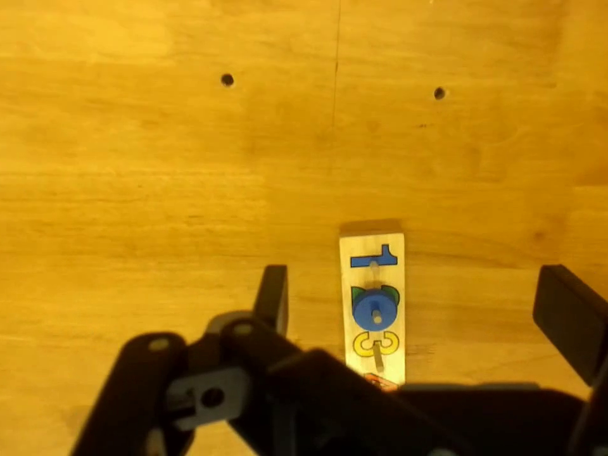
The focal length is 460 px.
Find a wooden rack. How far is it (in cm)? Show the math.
Location: (391, 276)
Opposite edges: (342, 306), (404, 304)
Size in pixels = sqrt((404 - 342)^2 + (306 - 304)^2) = 62 px
Physical size: about 5.4 cm
Depth = focal length * physical size / size in pixels = 460 * 5.4 / 62 = 40.1 cm
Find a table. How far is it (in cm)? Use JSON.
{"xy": [115, 209], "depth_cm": 37.5}
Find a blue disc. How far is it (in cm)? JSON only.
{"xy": [371, 304], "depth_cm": 39.2}
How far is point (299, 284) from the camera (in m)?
0.403
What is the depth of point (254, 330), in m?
0.113
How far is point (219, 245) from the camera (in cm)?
38.8
